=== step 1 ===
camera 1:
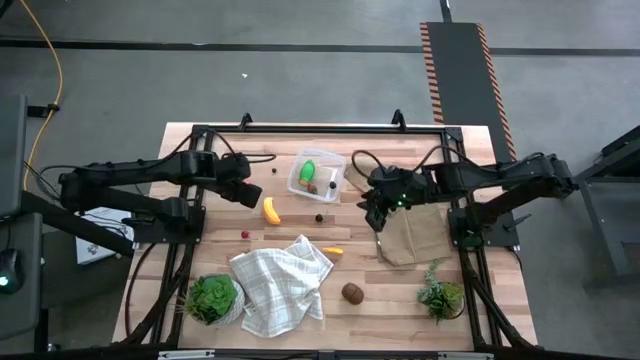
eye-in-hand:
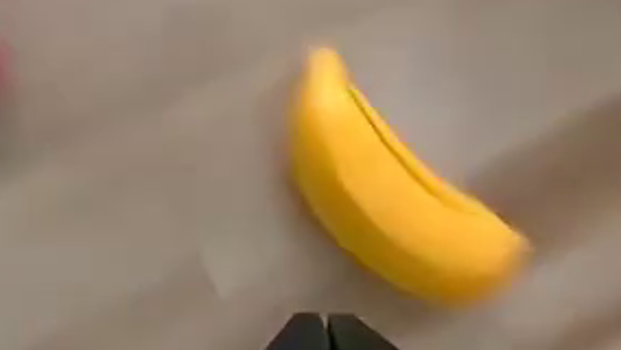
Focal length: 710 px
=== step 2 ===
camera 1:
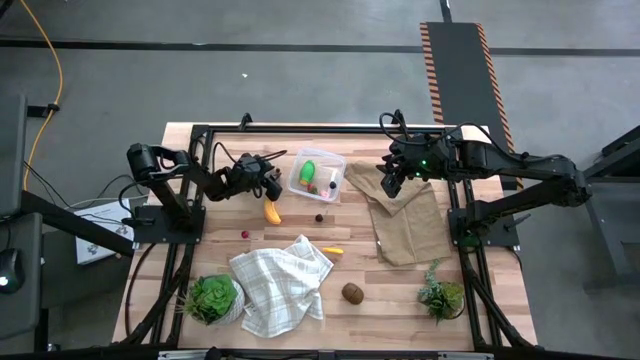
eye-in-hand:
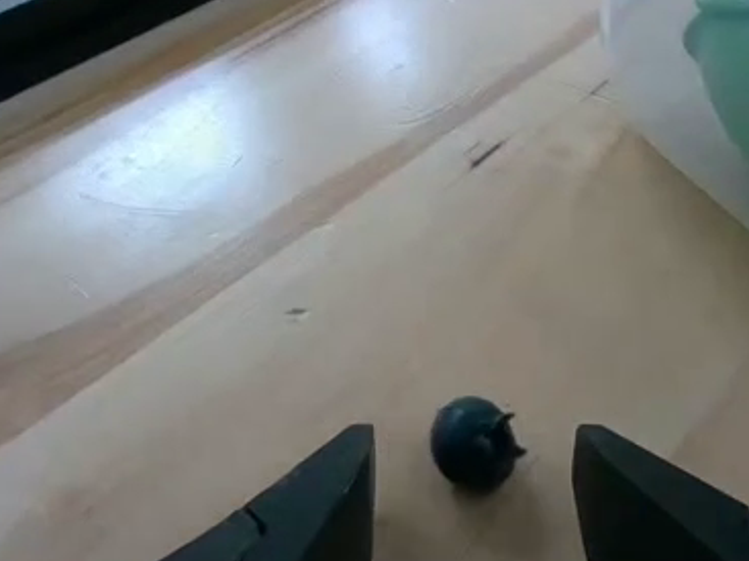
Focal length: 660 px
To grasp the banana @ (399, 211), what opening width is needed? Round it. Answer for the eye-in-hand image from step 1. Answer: about 4 centimeters
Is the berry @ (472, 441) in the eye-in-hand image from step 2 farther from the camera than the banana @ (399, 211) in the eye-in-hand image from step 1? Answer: no
